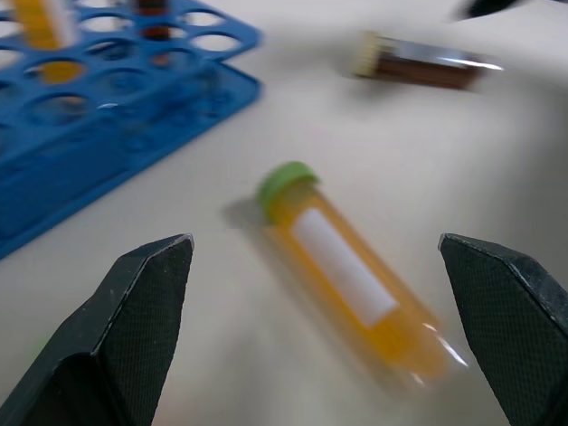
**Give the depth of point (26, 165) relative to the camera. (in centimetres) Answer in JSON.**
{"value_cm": 16.0}

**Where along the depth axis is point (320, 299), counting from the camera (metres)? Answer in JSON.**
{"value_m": 0.164}

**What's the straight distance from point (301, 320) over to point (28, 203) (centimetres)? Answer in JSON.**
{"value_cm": 13.9}

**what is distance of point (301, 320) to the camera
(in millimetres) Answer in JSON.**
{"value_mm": 156}

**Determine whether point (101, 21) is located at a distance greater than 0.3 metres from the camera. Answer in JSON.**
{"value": false}

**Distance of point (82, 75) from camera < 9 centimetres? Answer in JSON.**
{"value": false}

